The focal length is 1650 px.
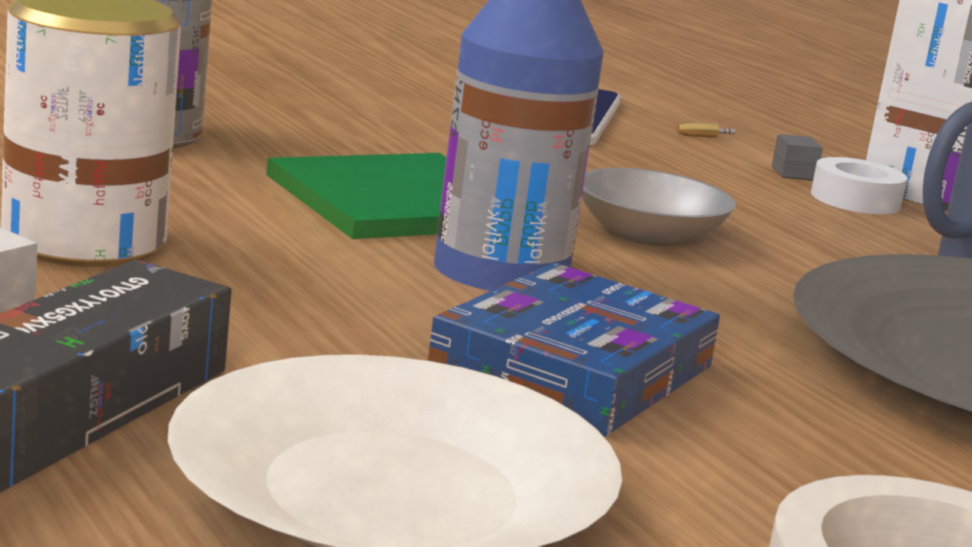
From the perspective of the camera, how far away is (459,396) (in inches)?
24.01

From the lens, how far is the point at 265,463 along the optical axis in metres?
0.559

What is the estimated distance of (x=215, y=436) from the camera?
0.553m

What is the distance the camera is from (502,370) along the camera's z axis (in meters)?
0.644

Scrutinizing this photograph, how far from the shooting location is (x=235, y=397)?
1.899 feet

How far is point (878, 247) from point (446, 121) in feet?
0.968

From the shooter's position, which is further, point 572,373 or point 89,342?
point 572,373

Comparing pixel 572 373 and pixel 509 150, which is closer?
pixel 572 373

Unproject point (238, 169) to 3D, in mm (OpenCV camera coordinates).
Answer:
(-135, -56, 897)

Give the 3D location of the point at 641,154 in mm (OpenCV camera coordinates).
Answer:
(98, -75, 1041)

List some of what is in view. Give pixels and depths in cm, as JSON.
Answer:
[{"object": "plug", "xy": [702, 130], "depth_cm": 110.1}, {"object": "tile", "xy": [367, 191], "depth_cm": 85.7}]

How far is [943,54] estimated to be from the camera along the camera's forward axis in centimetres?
98.6

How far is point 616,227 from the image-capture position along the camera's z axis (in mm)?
853

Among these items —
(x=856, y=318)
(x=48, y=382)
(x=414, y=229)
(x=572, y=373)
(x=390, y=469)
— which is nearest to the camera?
(x=48, y=382)

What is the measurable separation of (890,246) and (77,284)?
48.8cm

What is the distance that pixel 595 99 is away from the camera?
0.760 meters

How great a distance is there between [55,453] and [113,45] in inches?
8.42

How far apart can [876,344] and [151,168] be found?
0.333 meters
